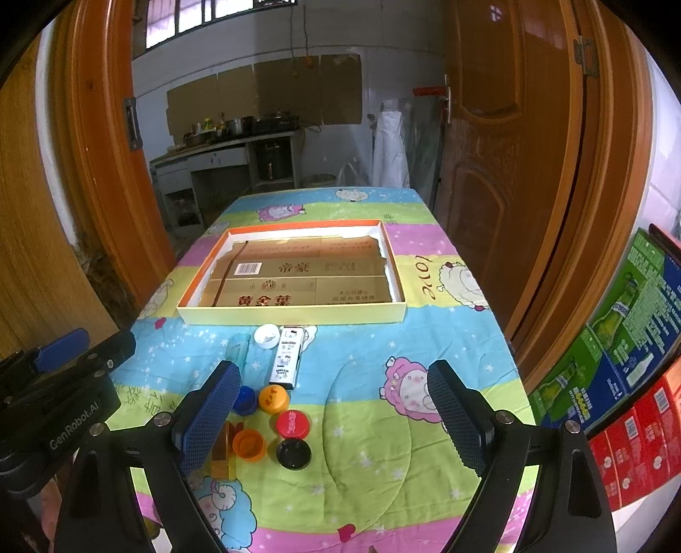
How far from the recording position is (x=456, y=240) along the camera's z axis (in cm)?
105.5

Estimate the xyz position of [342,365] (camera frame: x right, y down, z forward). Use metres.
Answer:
(0.008, 0.080, 0.277)

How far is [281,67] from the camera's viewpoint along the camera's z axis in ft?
5.143

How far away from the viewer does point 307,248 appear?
459mm

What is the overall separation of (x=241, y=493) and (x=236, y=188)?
212.3cm

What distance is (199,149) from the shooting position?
5.011ft

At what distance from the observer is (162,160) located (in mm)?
1547

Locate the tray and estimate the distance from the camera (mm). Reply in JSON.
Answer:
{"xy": [293, 316], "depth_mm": 313}

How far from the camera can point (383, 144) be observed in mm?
1414

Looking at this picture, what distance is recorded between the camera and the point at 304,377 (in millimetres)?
266

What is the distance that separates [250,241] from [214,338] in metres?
0.245

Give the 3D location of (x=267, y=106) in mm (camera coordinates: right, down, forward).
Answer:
(-587, -1583, 1789)

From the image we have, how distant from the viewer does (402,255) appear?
438 mm

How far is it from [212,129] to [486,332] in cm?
239.2

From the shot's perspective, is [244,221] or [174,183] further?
[174,183]

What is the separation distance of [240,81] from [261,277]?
2276mm

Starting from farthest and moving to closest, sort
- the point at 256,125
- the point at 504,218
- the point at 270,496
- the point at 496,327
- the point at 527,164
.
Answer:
1. the point at 256,125
2. the point at 504,218
3. the point at 527,164
4. the point at 496,327
5. the point at 270,496

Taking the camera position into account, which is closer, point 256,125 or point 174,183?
point 256,125
